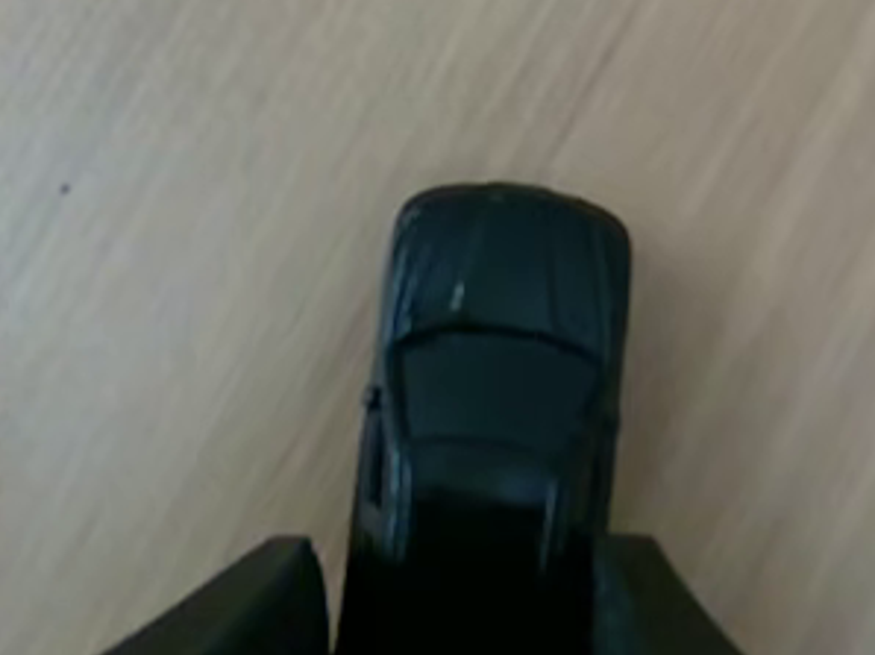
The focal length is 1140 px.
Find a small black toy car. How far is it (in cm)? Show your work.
Pixel: (497, 409)
Edges: (356, 492), (605, 519)
Size in pixels = √((605 − 356)² + (519 − 492)²) = 250 px
Actual size ≈ 2.5 cm
Depth = focal length × actual size / size in pixels = 1140 × 2.5 / 250 = 11.4 cm
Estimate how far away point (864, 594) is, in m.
0.133
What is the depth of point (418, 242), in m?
0.116
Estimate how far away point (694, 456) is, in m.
0.134
